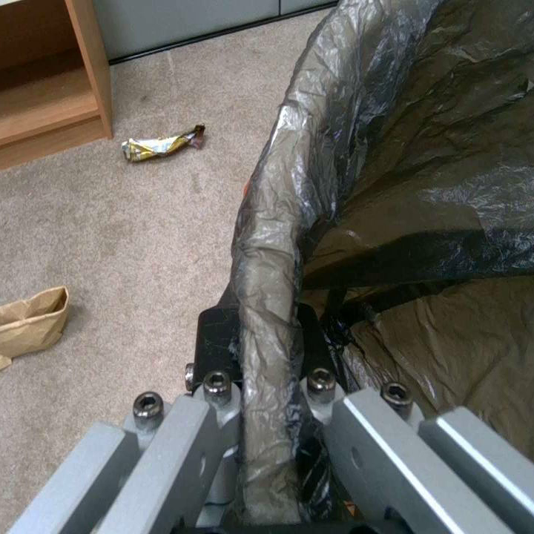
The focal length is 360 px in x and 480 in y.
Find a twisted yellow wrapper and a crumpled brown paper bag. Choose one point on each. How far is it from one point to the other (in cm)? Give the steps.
Twisted yellow wrapper: at (159, 143), depth ≈ 91.6 cm
Crumpled brown paper bag: at (12, 327), depth ≈ 63.6 cm
Gap across the image ≈ 38.2 cm
Depth gap = 91.6 − 63.6 = 28.0 cm
Straight-line distance = √(gap across the image² + depth gap²) = √(38.2² + 28.0²) = 47.4 cm
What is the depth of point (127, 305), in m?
0.709
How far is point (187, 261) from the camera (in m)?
0.745
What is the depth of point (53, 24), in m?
1.065
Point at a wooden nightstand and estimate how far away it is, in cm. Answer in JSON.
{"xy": [8, 90], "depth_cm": 104.7}
